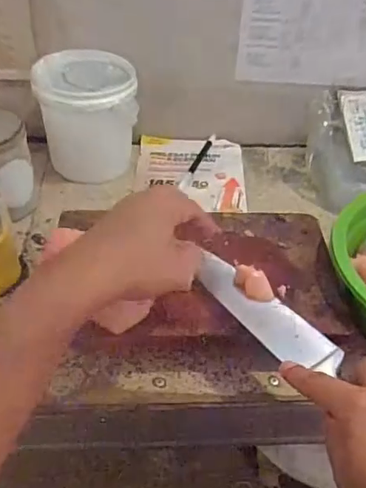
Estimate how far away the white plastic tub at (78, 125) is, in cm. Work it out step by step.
Opposite edges: (84, 49), (84, 183)
True size ≈ 17.2 cm
Apparent size = 183 - 49 = 134 px
Focal length ≈ 500 px
Depth = focal length · true size / apparent size = 500 · 17.2 / 134 = 64.2 cm
